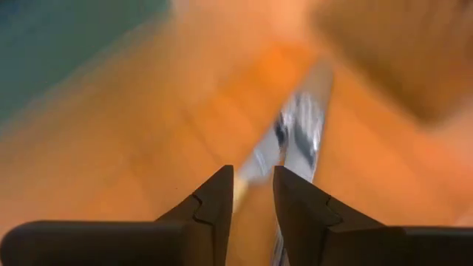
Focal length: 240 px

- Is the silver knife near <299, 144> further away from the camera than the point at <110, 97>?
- no
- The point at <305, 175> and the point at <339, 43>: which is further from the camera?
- The point at <339, 43>.
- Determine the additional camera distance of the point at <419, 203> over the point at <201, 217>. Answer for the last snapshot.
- That's about 7.8 cm.
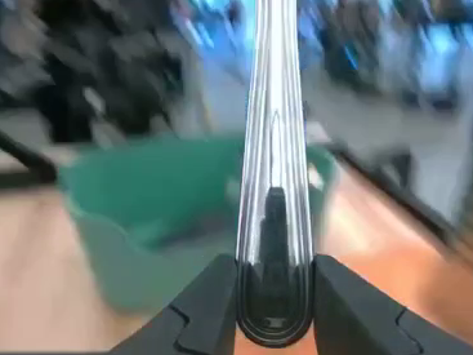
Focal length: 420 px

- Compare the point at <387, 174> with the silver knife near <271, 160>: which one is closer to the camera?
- Pretty sure it's the silver knife near <271, 160>.
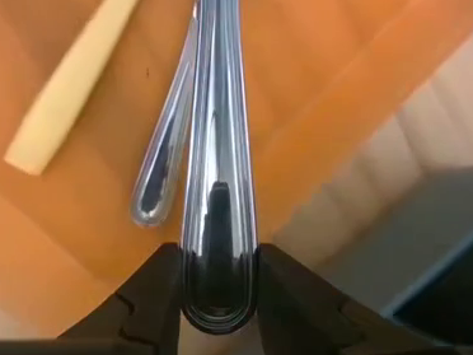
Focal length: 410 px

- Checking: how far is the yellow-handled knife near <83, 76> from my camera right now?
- It's 18.2 cm away.
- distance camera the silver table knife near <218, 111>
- Approximately 10.9 cm.
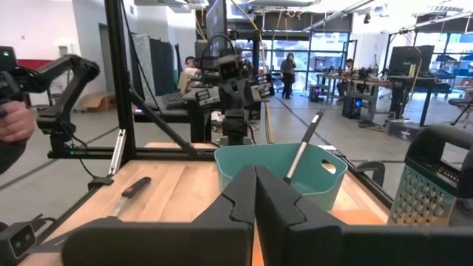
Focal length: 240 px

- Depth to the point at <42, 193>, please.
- Close to 212.5 cm.
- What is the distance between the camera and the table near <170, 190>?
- The depth is 62.5 cm.
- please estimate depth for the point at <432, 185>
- 33.2 cm, roughly.
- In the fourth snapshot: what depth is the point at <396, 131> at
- I'd estimate 367.0 cm.
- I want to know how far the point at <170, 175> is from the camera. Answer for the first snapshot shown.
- Its depth is about 15.7 cm.
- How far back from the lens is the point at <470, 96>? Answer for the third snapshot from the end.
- Looks like 403.0 cm.
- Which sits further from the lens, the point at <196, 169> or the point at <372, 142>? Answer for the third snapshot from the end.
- the point at <372, 142>
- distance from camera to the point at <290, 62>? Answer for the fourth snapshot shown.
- The depth is 519.4 cm.
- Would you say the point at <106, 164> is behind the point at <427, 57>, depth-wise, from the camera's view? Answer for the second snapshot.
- no
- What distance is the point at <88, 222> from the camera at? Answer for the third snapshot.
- The camera is 20.2 cm from the point at <88, 222>.
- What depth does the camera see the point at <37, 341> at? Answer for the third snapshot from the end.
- 38.0 cm or so.
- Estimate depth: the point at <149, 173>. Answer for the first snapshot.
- The point at <149, 173> sits about 15.9 cm away.
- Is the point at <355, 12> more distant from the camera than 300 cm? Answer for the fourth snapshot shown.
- yes
